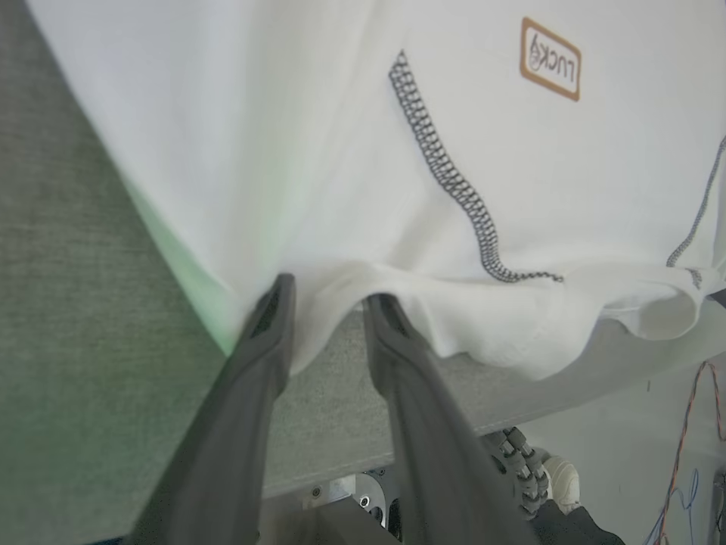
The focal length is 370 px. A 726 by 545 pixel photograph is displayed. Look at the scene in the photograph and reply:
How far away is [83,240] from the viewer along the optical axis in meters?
0.082

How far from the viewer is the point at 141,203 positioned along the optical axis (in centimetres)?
8.4

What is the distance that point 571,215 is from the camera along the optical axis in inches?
7.37

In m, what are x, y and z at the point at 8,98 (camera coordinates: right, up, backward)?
(-0.077, 0.038, -0.068)

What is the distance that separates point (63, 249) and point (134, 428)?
0.054 m

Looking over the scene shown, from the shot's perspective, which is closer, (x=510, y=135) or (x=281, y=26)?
(x=281, y=26)

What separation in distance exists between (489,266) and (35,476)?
0.540ft

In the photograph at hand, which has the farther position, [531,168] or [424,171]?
[531,168]

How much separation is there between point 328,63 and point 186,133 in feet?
0.143

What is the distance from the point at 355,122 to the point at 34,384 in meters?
0.114

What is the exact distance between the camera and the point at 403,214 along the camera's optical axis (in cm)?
13.3

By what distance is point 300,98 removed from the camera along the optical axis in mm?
98

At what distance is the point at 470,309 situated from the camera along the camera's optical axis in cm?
14.0

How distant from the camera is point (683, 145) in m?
0.245

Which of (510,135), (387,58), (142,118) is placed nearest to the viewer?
(142,118)

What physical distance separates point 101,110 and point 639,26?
254 millimetres

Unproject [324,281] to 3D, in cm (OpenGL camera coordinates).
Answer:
(-1.2, -0.3, -11.5)

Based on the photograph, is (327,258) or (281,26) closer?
(281,26)

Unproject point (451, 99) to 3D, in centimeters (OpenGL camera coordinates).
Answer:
(3.1, 6.2, -13.6)

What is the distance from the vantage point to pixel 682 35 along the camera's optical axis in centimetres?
22.5

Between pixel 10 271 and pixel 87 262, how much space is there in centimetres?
1.6

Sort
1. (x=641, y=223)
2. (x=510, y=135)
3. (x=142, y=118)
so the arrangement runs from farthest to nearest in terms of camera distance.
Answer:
(x=641, y=223)
(x=510, y=135)
(x=142, y=118)

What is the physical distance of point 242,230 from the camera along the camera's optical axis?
97mm
